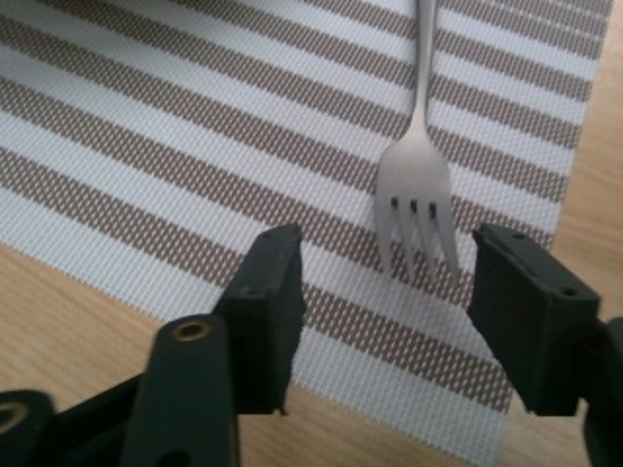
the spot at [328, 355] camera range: 11.6 centimeters
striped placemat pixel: [86, 146]
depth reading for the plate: no plate visible
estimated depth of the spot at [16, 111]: 15.0 centimeters
